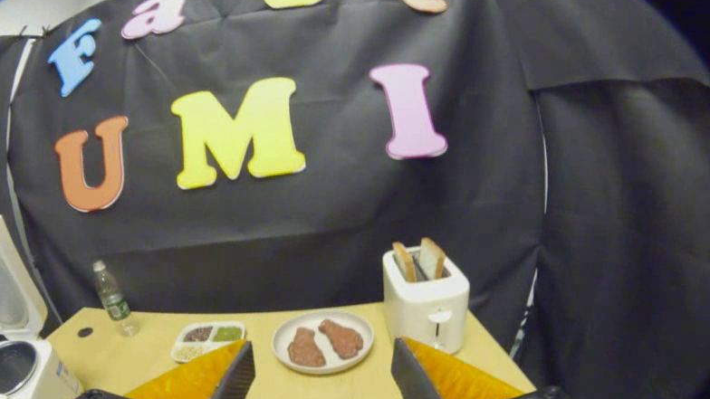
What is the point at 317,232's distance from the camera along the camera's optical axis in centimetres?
73.2

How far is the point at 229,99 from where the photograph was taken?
0.707 meters

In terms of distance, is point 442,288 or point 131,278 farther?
point 131,278

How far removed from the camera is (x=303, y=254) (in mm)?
731

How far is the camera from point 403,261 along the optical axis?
483 millimetres

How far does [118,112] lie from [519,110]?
4.104 feet

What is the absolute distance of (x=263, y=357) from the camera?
0.455 metres

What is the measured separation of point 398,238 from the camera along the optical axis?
2.531ft

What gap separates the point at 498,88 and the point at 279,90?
669 millimetres

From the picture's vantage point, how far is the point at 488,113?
79.2 cm

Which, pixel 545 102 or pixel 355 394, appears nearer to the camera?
pixel 355 394

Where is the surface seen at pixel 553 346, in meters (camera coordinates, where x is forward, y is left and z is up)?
(0.700, -0.712, -0.527)

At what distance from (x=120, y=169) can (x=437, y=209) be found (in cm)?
92.4

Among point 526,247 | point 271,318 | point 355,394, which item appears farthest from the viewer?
point 526,247

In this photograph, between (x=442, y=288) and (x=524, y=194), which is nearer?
(x=442, y=288)

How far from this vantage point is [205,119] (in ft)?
2.276

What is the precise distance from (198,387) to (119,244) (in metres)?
0.858

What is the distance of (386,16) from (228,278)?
3.323ft

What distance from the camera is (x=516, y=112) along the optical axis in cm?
80.1

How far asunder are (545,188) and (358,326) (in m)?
0.782

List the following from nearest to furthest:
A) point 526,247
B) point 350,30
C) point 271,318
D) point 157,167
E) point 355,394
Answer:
1. point 355,394
2. point 271,318
3. point 157,167
4. point 350,30
5. point 526,247

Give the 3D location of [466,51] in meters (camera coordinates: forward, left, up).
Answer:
(0.780, -0.374, 0.555)

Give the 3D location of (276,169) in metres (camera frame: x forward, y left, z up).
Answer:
(0.728, 0.199, 0.090)
